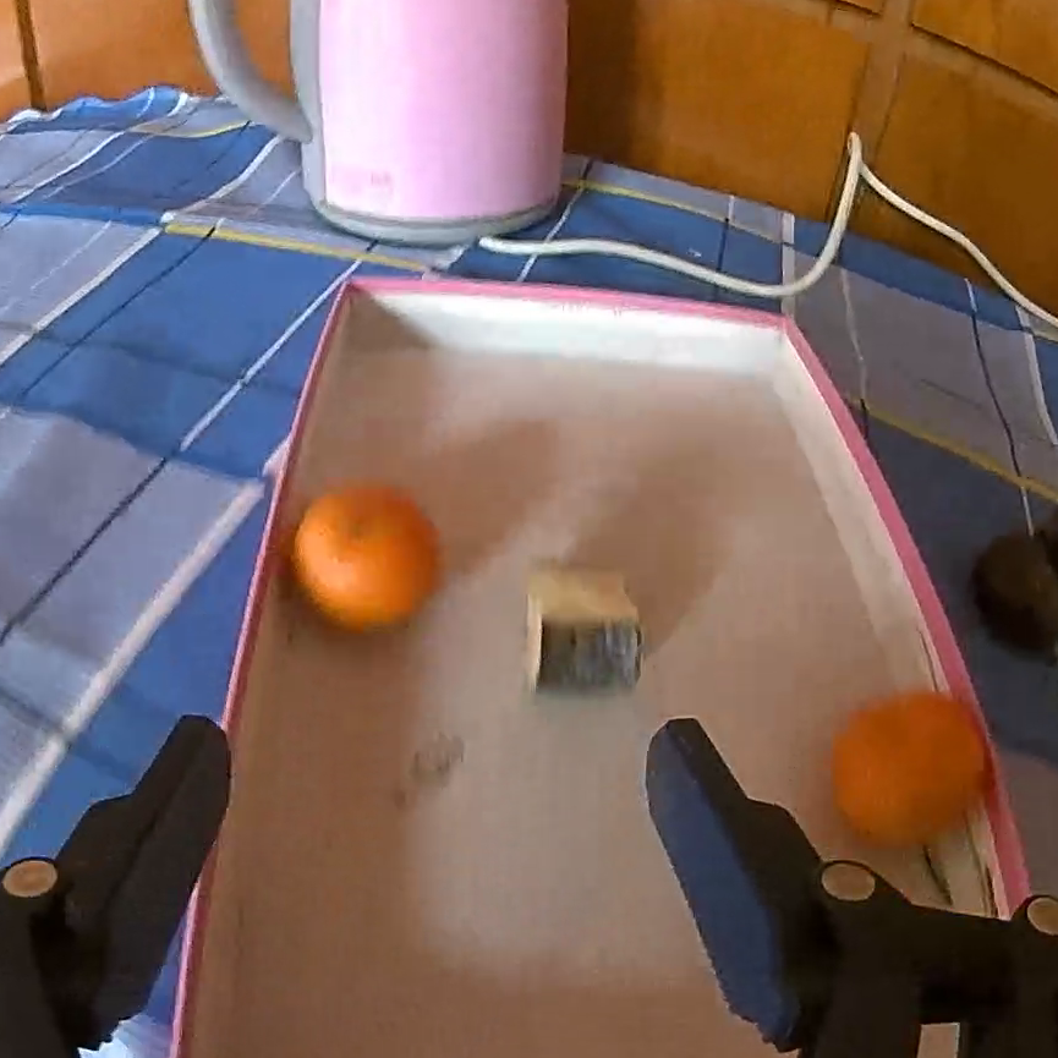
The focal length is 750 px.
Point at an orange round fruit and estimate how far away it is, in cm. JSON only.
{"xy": [363, 543], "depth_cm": 18.5}
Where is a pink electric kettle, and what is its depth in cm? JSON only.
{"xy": [425, 113], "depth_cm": 31.7}
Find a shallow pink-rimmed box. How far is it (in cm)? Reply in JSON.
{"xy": [458, 1030], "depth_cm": 13.4}
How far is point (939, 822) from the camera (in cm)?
13.7
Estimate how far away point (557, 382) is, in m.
0.282
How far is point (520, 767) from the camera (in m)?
0.177
